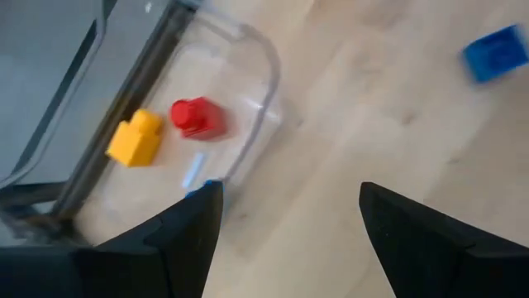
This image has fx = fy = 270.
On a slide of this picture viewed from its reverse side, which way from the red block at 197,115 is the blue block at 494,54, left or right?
Left
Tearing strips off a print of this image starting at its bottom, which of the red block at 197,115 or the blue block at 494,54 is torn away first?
The red block
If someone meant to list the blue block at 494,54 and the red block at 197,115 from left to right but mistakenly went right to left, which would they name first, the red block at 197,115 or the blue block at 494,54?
The blue block
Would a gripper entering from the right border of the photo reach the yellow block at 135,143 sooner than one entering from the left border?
No
